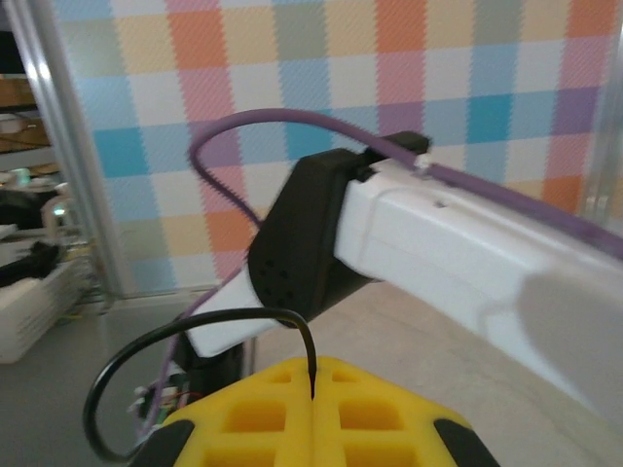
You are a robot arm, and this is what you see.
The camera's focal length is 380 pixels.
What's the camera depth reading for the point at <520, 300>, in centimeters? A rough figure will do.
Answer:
15cm.
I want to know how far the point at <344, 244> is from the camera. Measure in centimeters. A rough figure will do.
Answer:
20cm.
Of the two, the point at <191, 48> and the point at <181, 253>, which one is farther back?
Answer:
The point at <181, 253>.
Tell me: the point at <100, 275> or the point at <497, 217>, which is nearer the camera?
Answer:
The point at <497, 217>.
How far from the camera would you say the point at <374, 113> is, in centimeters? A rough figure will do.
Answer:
70cm.
